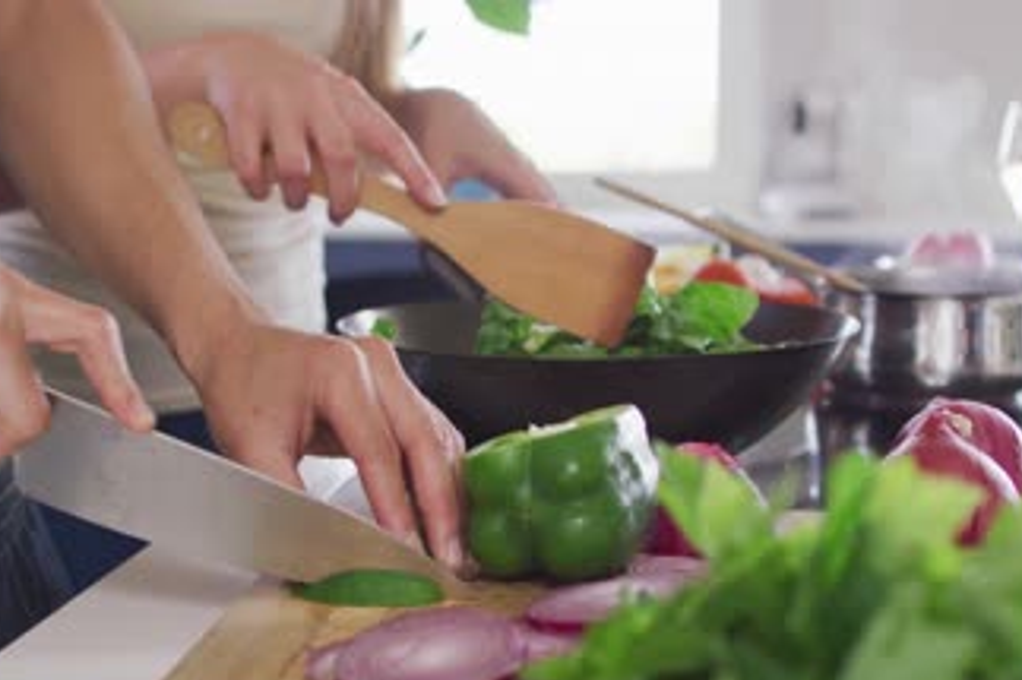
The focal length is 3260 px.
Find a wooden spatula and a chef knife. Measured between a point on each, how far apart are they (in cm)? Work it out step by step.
Wooden spatula: pixel (495, 245), depth ≈ 182.7 cm
Chef knife: pixel (197, 501), depth ≈ 159.4 cm
Difference across the image ≈ 20.3 cm
Depth difference = 182.7 - 159.4 = 23.3 cm
Total distance = sqrt(difference across the image^2 + depth difference^2) = sqrt(20.3^2 + 23.3^2) = 30.9 cm
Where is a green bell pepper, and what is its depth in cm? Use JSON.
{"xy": [561, 498], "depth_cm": 161.8}
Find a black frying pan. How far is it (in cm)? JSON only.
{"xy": [599, 384], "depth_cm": 180.1}
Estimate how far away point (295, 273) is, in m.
2.404
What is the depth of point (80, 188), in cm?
185.5
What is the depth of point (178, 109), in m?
1.884
